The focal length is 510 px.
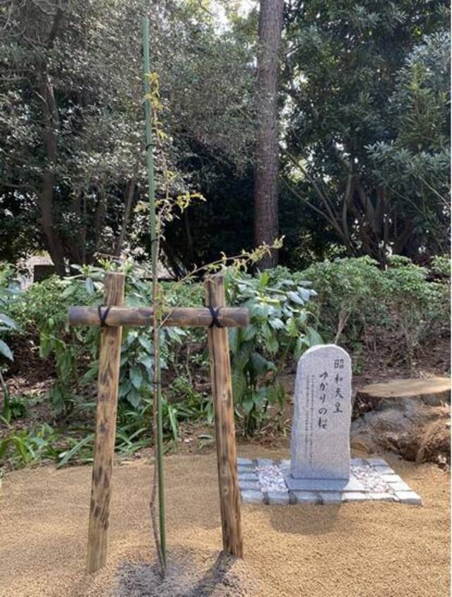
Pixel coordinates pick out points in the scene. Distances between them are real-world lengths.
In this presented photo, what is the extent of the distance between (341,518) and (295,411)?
2.23 ft

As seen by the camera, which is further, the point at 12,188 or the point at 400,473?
the point at 12,188

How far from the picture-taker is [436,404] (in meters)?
3.58

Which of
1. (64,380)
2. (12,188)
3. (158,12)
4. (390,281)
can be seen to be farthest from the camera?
(12,188)

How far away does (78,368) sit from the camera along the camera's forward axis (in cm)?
441

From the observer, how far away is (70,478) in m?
3.03

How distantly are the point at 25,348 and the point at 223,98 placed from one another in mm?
4206

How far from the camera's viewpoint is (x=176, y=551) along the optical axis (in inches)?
81.4

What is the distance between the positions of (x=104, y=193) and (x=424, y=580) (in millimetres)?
6400

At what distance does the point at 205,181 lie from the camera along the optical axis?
29.6ft

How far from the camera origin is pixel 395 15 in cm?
793

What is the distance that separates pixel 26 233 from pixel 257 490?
7820mm

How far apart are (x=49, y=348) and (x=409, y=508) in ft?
8.90

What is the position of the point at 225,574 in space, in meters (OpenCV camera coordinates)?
(0.00, 1.03, 1.90)

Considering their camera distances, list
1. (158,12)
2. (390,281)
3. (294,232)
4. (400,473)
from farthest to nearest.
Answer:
(294,232), (158,12), (390,281), (400,473)

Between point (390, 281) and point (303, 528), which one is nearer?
point (303, 528)

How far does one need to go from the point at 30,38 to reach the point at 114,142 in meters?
1.67

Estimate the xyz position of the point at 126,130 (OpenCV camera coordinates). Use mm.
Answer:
(-1259, -2137, 6445)

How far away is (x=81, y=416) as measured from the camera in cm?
412

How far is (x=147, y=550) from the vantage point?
2074mm

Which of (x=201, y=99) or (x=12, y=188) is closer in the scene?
(x=201, y=99)

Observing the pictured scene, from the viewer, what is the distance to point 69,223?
8.02 m

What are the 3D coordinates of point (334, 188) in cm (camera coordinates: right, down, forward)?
(206, -208, 964)
